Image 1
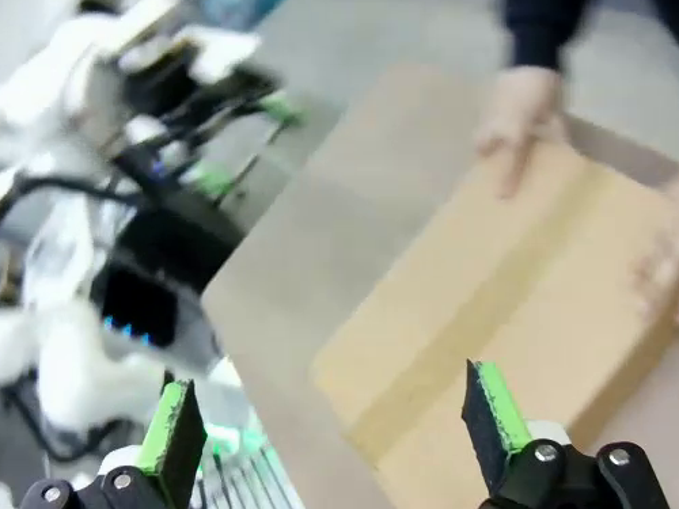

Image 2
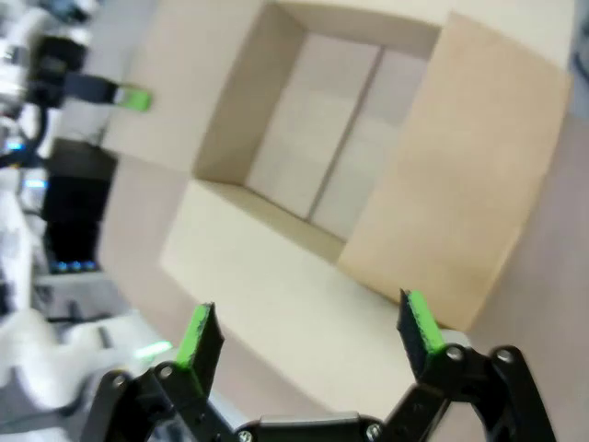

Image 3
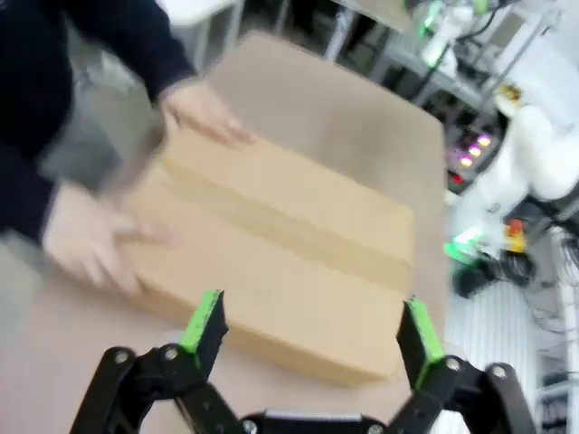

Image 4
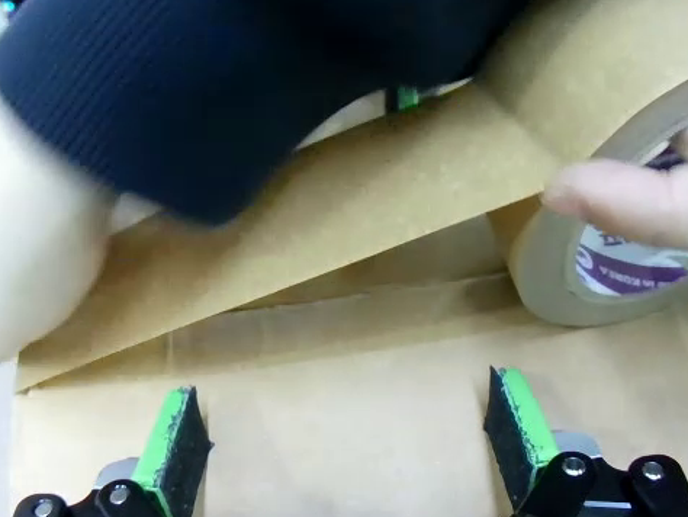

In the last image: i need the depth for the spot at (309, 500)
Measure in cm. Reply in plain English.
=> The depth of the spot at (309, 500) is 13.1 cm.
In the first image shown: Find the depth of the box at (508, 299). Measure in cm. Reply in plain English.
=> The distance between the lens and the box at (508, 299) is 44.6 cm.
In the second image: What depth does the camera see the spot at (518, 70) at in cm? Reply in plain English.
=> Measured from the camera, the spot at (518, 70) is 17.4 cm away.
